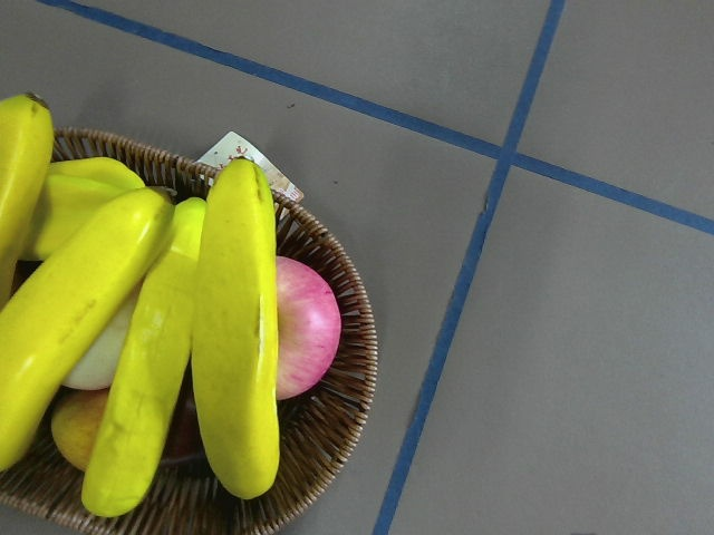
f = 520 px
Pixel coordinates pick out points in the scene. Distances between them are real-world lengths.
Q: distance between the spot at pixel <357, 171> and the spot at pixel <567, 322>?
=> 18.2 cm
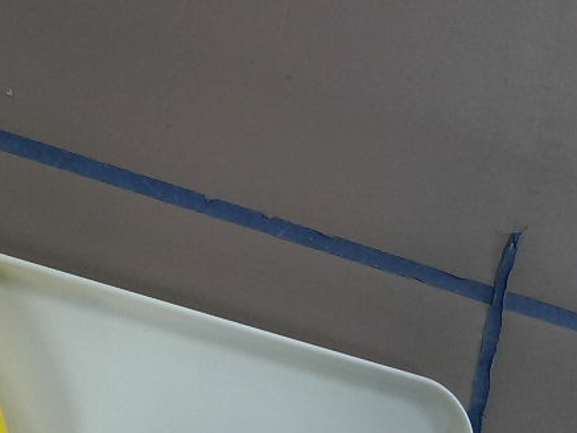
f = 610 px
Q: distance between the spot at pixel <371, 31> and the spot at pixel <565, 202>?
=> 14.7 cm
